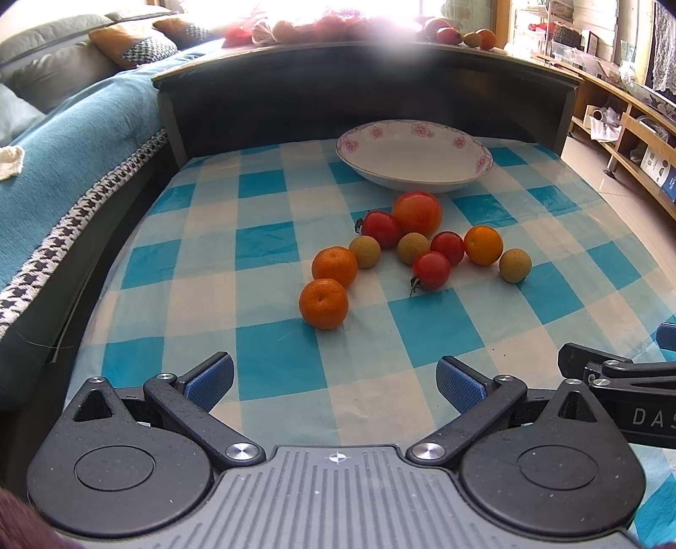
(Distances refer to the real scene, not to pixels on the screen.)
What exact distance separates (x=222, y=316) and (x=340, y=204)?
168 millimetres

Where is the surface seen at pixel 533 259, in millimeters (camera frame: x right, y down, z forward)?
(182, -24, 255)

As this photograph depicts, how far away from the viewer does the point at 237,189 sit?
34.6cm

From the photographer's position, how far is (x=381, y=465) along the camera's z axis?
57 mm

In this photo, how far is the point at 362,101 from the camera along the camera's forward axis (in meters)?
0.381

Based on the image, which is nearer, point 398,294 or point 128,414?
point 128,414

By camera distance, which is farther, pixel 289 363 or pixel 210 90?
pixel 210 90

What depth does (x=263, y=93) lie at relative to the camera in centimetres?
35.7

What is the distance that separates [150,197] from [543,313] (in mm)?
515

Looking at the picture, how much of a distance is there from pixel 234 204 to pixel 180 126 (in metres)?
0.193

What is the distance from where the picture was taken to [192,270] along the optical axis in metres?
0.258

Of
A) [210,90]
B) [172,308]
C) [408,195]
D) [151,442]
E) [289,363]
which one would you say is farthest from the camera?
[210,90]

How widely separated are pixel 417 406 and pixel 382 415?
22 millimetres

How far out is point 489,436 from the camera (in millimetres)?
60

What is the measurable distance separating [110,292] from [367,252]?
0.238 metres

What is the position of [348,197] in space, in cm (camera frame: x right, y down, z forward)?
(1.0, -9.4, 32.8)

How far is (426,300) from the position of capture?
0.235 m

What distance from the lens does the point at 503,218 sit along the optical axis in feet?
0.971

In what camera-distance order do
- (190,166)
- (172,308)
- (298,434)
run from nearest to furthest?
(298,434), (172,308), (190,166)

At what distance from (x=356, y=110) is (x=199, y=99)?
0.222 m

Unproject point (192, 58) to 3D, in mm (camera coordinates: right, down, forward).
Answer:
(-365, -565, 572)

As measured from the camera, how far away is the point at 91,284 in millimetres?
268
